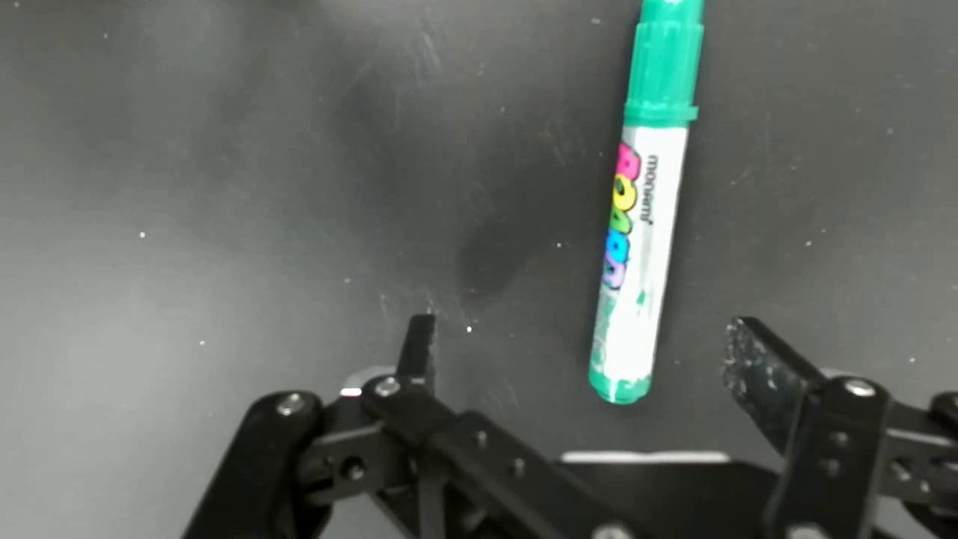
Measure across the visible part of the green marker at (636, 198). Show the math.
Real size ~ 1.8 cm
Edges: (612, 195), (677, 205)
Size in pixels = sqrt((677 - 612)**2 + (205 - 195)**2) = 66 px
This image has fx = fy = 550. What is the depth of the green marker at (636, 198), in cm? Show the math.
Distance = focal length * real size / size in pixels = 550 * 1.8 / 66 = 15.0 cm
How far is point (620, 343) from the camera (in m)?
0.17
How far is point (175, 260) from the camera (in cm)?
17.0
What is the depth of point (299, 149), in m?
0.16
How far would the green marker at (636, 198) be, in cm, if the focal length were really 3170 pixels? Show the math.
Distance = focal length * real size / size in pixels = 3170 * 1.8 / 66 = 86.5 cm
